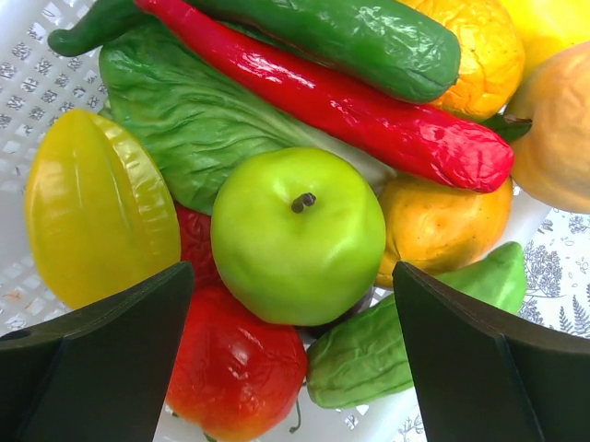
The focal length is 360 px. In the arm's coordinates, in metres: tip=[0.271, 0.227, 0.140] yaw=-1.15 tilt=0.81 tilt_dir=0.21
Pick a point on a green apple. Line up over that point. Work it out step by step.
Green apple: pixel (298, 223)
Where the gripper would land: (292, 271)
Offset right in the picture ≈ 0.000 m
Offset up in the picture ≈ 0.021 m
Picture right, in the arm's axes = (cos(yaw), sin(yaw)) = (cos(-1.15), sin(-1.15)) = (0.408, -0.913)
Picture up, in the arm's axes = (-sin(yaw), cos(yaw)) = (0.913, 0.408)
Move = offset right × picture right + offset up × picture up = 0.000 × (0.408, -0.913) + 0.021 × (0.913, 0.408) = (0.019, 0.009) m
Goal = tip + move = (0.271, 0.227) + (0.019, 0.009) = (0.290, 0.236) m
Distance to move = √(0.019² + 0.009²) = 0.021 m
Lined up before moving (within 0.02 m)? 0.021 ≥ 0.02, so no
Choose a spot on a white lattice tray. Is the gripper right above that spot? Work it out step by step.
White lattice tray: pixel (43, 85)
Where the gripper would land: (292, 271)
Offset right in the picture ≈ -0.107 m
Offset up in the picture ≈ 0.082 m
Picture right, in the arm's axes = (cos(yaw), sin(yaw)) = (cos(-1.15), sin(-1.15)) = (0.408, -0.913)
Picture up, in the arm's axes = (-sin(yaw), cos(yaw)) = (0.913, 0.408)
Move = offset right × picture right + offset up × picture up = -0.107 × (0.408, -0.913) + 0.082 × (0.913, 0.408) = (0.031, 0.131) m
Goal = tip + move = (0.271, 0.227) + (0.031, 0.131) = (0.302, 0.358) m
Distance to move = √(0.031² + 0.131²) = 0.135 m
Lined up (within 0.02 m)? 0.135 ≥ 0.02, so no
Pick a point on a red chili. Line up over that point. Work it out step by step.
Red chili: pixel (417, 138)
Where the gripper would land: (292, 271)
Offset right in the picture ≈ 0.053 m
Offset up in the picture ≈ 0.054 m
Picture right, in the arm's axes = (cos(yaw), sin(yaw)) = (cos(-1.15), sin(-1.15)) = (0.408, -0.913)
Picture up, in the arm's axes = (-sin(yaw), cos(yaw)) = (0.913, 0.408)
Move = offset right × picture right + offset up × picture up = 0.053 × (0.408, -0.913) + 0.054 × (0.913, 0.408) = (0.071, -0.026) m
Goal = tip + move = (0.271, 0.227) + (0.071, -0.026) = (0.342, 0.201) m
Distance to move = √(0.071² + (-0.026)²) = 0.076 m
Lined up before moving (within 0.02 m)? 0.076 ≥ 0.02, so no
